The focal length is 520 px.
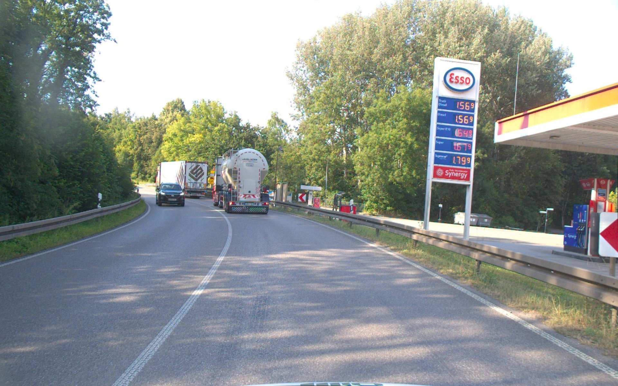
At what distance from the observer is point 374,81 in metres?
71.4

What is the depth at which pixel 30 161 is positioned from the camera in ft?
53.1

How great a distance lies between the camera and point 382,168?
60.2 metres

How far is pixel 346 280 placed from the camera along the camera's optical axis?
29.4 feet

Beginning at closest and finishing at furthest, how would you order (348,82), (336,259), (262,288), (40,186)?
(262,288), (336,259), (40,186), (348,82)

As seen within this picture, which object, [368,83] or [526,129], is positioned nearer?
[526,129]

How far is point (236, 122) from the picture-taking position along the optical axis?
77.7 m

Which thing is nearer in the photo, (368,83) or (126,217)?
(126,217)

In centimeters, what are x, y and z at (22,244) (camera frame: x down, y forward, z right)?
(121, 1203, -674)

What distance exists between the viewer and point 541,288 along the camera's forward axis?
30.9 ft

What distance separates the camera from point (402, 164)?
199 ft

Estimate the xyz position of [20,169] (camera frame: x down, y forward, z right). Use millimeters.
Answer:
(-597, 15706, -8876)

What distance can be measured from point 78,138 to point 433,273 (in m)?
19.1

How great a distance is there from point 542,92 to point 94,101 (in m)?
64.6

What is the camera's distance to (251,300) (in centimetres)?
729

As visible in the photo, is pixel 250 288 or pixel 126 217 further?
pixel 126 217

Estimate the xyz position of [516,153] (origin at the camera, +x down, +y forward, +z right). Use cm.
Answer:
(-483, 7257, 2825)

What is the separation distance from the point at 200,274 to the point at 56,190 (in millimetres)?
12590

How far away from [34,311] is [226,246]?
7.69 metres

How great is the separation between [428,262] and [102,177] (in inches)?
668

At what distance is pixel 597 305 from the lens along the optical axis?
6.37 m

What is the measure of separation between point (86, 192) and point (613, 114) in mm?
19688

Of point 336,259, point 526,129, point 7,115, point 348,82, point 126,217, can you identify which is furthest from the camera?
point 348,82
